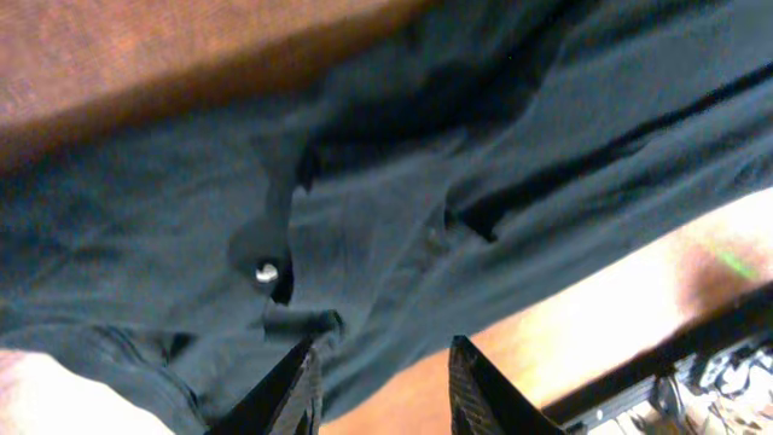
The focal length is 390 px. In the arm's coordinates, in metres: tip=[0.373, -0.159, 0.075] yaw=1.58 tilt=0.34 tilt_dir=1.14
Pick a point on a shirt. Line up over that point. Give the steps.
Shirt: at (399, 181)
Spot straight below the gripper: (333, 217)
Error right in the picture ≈ 0.026 m
Error up in the picture ≈ 0.009 m
Picture right, in the arm's axes = (cos(yaw), sin(yaw)) = (cos(1.58), sin(1.58)) = (-0.009, 1.000)
Picture up, in the arm's axes = (-sin(yaw), cos(yaw)) = (-1.000, -0.009)
Move = error right × picture right + error up × picture up = 0.026 × (-0.009, 1.000) + 0.009 × (-1.000, -0.009) = (-0.009, 0.026) m
Goal = tip + move = (0.373, -0.159) + (-0.009, 0.026) = (0.364, -0.133) m
Distance to move = √((-0.009)² + 0.026²) = 0.028 m
Lined up to begin with (within 0.02 m)? 0.028 ≥ 0.02, so no
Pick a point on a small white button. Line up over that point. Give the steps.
Small white button: at (267, 272)
Spot straight below the gripper: (333, 217)
Error right in the picture ≈ -0.028 m
Error up in the picture ≈ -0.025 m
Picture right, in the arm's axes = (cos(yaw), sin(yaw)) = (cos(1.58), sin(1.58)) = (-0.009, 1.000)
Picture up, in the arm's axes = (-sin(yaw), cos(yaw)) = (-1.000, -0.009)
Move = error right × picture right + error up × picture up = -0.028 × (-0.009, 1.000) + (-0.025) × (-1.000, -0.009) = (0.025, -0.028) m
Goal = tip + move = (0.373, -0.159) + (0.025, -0.028) = (0.398, -0.187) m
Distance to move = √(0.025² + (-0.028)²) = 0.038 m
Lined up to begin with (within 0.02 m)? 0.038 ≥ 0.02, so no
